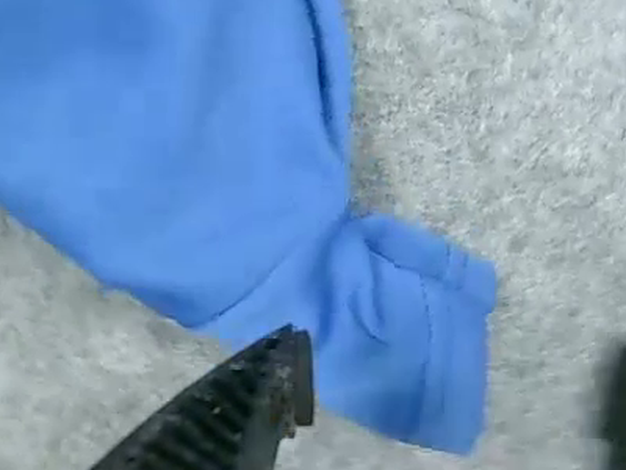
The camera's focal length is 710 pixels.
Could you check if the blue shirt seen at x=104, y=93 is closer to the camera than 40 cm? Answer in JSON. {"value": true}
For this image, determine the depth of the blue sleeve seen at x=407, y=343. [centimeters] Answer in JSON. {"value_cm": 20.2}
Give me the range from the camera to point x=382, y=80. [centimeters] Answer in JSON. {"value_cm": 19.8}
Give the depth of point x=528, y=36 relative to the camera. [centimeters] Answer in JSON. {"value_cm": 20.0}
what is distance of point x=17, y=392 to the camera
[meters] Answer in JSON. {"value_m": 0.211}
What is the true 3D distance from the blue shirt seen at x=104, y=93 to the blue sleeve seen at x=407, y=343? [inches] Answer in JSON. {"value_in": 4.1}
